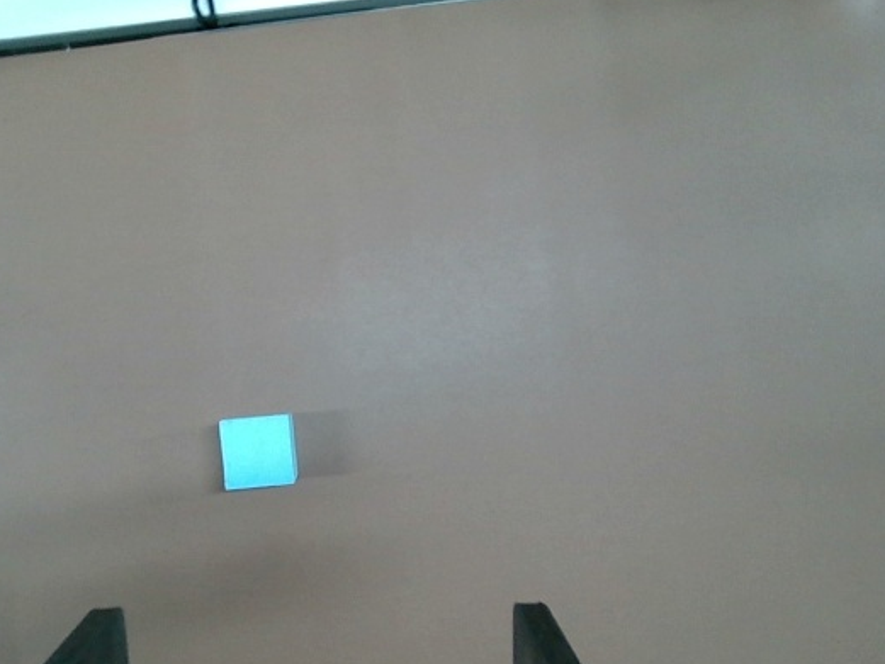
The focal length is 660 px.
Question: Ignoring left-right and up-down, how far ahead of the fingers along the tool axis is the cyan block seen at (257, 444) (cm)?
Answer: 38.7cm

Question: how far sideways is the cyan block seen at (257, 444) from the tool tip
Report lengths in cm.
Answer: 7.7cm left

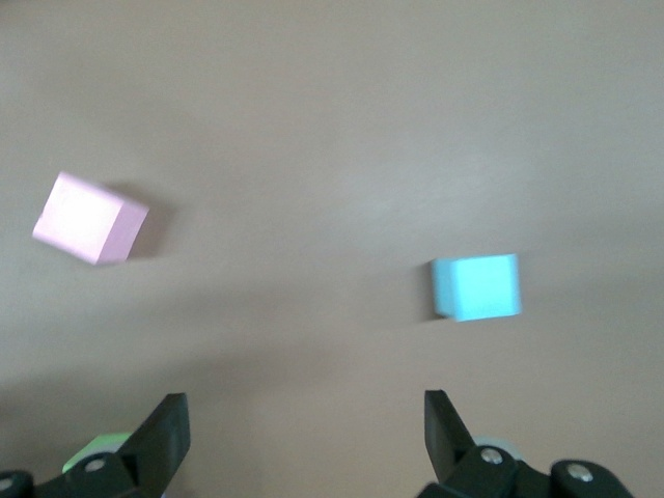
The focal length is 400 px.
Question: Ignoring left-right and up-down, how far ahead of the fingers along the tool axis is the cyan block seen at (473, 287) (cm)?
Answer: 22.0cm

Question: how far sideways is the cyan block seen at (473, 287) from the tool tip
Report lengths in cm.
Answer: 14.6cm right

